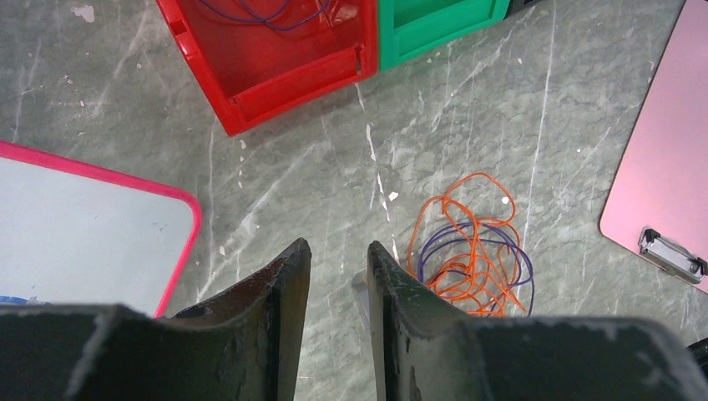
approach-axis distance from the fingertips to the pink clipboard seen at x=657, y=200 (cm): 16.7
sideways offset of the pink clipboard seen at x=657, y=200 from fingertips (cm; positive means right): +33.2
